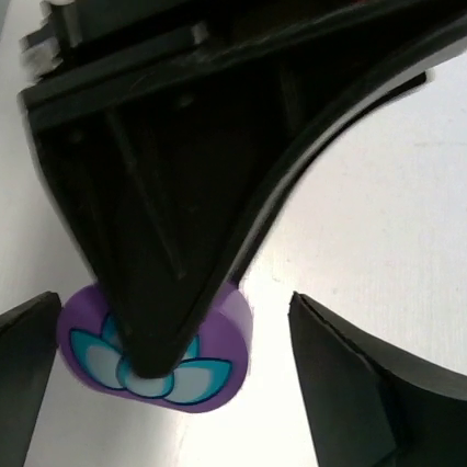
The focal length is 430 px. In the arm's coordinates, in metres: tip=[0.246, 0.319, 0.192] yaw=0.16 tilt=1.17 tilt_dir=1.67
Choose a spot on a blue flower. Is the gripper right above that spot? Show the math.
Blue flower: pixel (198, 378)
Spot straight below the gripper: (175, 304)
Error right in the image ≈ 0.007 m
Error up in the image ≈ -0.025 m
Image right, in the arm's axes = (cos(yaw), sin(yaw)) = (cos(0.16), sin(0.16)) = (0.987, 0.159)
Image up, in the arm's axes = (-sin(yaw), cos(yaw)) = (-0.159, 0.987)
Move = error right * image right + error up * image up = 0.007 * (0.987, 0.159) + (-0.025) * (-0.159, 0.987) = (0.011, -0.024) m
New position = tip + move = (0.246, 0.319) + (0.011, -0.024) = (0.257, 0.295) m
Distance to move = sqrt(0.011^2 + (-0.024)^2) = 0.026 m
Lined up (within 0.02 m)? 0.026 >= 0.02, so no
